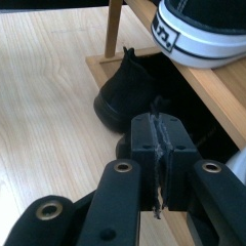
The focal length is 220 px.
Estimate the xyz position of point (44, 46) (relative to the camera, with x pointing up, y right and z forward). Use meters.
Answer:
(0.149, -0.152, 0.439)

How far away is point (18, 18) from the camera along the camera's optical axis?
1.561 ft

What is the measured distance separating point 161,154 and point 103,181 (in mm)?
26

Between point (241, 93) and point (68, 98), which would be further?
point (68, 98)

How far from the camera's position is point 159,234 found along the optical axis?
0.280 metres

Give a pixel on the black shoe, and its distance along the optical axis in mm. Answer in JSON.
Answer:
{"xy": [127, 94], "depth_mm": 292}

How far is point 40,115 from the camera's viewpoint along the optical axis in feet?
1.155

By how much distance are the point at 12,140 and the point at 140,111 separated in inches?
7.33

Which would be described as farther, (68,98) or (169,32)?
(68,98)

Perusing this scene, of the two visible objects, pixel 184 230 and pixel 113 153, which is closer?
pixel 184 230

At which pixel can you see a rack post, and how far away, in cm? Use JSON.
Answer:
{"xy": [114, 26], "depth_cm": 38.1}

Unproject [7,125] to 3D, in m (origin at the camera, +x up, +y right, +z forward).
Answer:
(-0.004, -0.169, 0.334)

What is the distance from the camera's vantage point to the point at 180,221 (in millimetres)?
290

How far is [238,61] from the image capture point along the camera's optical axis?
0.192 metres

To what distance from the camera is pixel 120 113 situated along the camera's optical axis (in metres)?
0.310

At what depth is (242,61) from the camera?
0.635 ft

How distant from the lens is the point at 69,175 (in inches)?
12.03

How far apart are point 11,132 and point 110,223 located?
1.043ft

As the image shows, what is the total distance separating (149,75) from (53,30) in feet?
0.993
